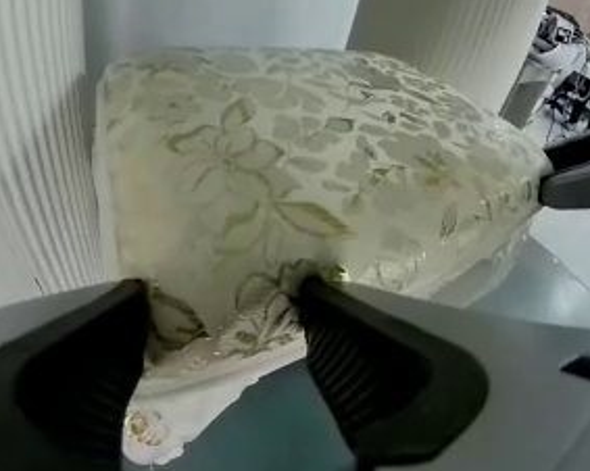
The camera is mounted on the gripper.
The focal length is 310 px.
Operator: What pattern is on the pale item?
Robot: It has a pattern of flowers and leaves.
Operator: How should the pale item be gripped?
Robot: Gently, without snagging or tearing it.
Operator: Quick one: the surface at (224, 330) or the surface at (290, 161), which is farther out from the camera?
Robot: The surface at (290, 161) is further away.
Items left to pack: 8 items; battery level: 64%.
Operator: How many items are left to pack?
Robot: There are 8 items left to pack.
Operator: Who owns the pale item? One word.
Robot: Unknown
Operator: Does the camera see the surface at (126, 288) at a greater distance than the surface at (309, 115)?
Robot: No.
